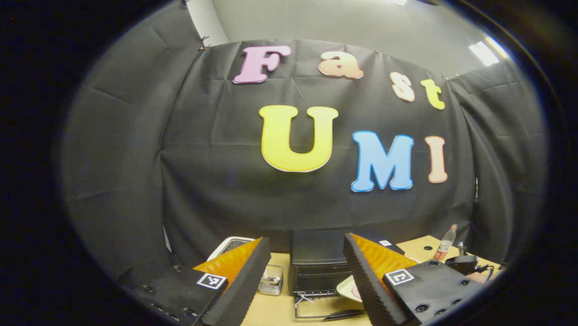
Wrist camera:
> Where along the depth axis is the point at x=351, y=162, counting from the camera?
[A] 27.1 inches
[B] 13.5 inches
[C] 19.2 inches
A
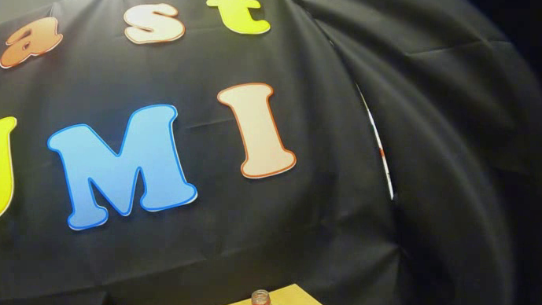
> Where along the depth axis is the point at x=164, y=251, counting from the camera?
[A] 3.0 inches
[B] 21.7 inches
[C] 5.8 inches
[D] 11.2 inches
B
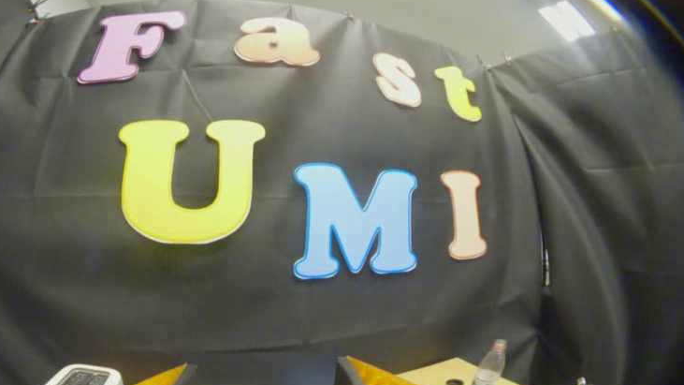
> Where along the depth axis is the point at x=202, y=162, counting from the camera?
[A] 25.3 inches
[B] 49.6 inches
A
